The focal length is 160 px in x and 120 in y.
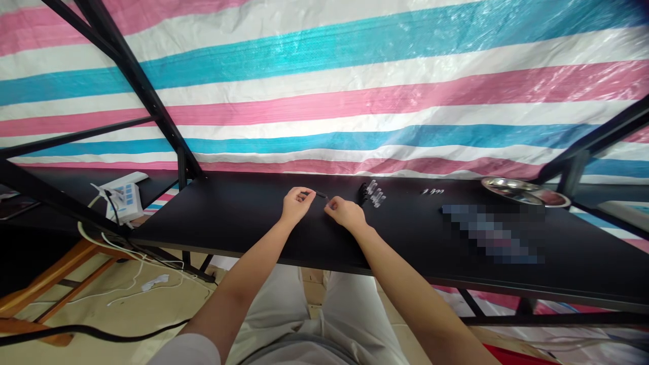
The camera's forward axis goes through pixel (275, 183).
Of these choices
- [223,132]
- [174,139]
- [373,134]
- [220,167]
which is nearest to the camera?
[373,134]

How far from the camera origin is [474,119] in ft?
1.244

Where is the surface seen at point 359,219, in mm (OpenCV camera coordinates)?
(185, 104, 354)

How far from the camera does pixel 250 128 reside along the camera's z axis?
1.518 ft

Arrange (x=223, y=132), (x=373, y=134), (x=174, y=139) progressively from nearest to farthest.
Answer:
(x=373, y=134) → (x=223, y=132) → (x=174, y=139)

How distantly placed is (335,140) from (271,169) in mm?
260

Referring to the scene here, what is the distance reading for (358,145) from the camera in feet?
1.564

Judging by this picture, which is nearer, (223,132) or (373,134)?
(373,134)

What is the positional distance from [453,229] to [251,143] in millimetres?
636

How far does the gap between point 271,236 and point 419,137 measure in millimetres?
528

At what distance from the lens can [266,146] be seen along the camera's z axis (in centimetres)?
51.6

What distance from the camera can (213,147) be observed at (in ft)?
1.879

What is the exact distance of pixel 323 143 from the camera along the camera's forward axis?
50.0 cm

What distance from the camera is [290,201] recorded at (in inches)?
14.62

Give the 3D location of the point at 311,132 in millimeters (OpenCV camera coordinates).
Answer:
(102, -196, 465)

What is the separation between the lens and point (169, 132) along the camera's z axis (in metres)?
0.544

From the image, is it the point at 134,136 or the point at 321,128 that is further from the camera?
the point at 134,136

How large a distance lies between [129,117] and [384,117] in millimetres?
739

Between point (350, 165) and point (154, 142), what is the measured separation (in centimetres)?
75.1

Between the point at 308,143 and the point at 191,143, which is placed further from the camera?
the point at 191,143

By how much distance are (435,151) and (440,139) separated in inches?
2.12

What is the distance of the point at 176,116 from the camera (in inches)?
20.10

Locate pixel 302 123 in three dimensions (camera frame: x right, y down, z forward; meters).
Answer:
(0.075, -0.218, 0.441)
